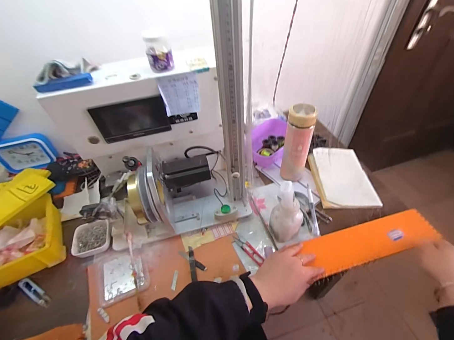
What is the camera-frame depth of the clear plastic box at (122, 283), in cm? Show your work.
Edges: (117, 254), (117, 302)
Physical span across the view ≈ 10.6 cm
Span in pixels = 302 − 254 = 48 px
Focal length ≈ 230 px
Depth = focal length × physical span / span in pixels = 230 × 10.6 / 48 = 50.8 cm
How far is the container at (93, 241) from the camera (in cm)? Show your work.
Edges: (72, 239), (110, 239)
Physical span across the view ≈ 9.5 cm
Span in pixels = 110 − 72 = 38 px
Depth = focal length × physical span / span in pixels = 230 × 9.5 / 38 = 57.5 cm
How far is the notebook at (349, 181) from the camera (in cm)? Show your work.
Edges: (308, 155), (382, 206)
Physical span across the view ≈ 25.9 cm
Span in pixels = √((382 − 308)² + (206 − 155)²) = 90 px
Depth = focal length × physical span / span in pixels = 230 × 25.9 / 90 = 66.2 cm
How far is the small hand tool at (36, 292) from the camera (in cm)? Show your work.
Edges: (19, 281), (47, 306)
Physical span across the view ≈ 8.3 cm
Span in pixels = √((47 − 19)² + (306 − 281)²) = 38 px
Depth = focal length × physical span / span in pixels = 230 × 8.3 / 38 = 50.2 cm
